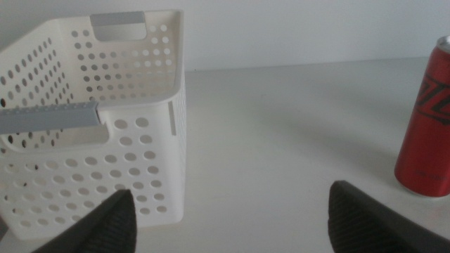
If I wanted my jaws lined up with the red soda can, how far would I slide sideways?
1) 7.1 in to the right
2) 7.1 in to the left
=> 1
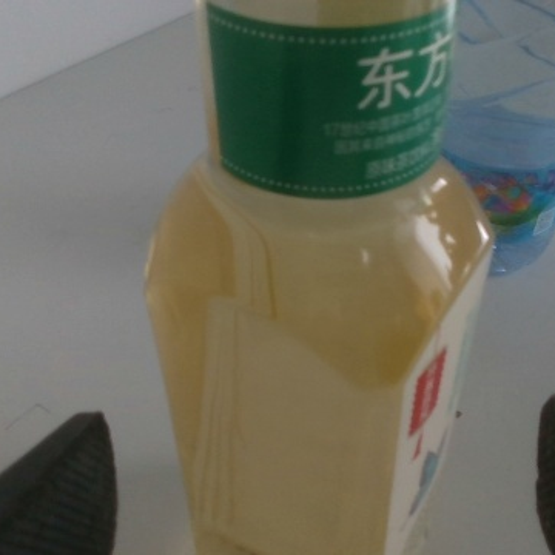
If I wanted my jaws lined up with the bottle at pixel (528,43), how far would I slide sideways?
1) 3.1 in to the left
2) 3.1 in to the right
=> 2
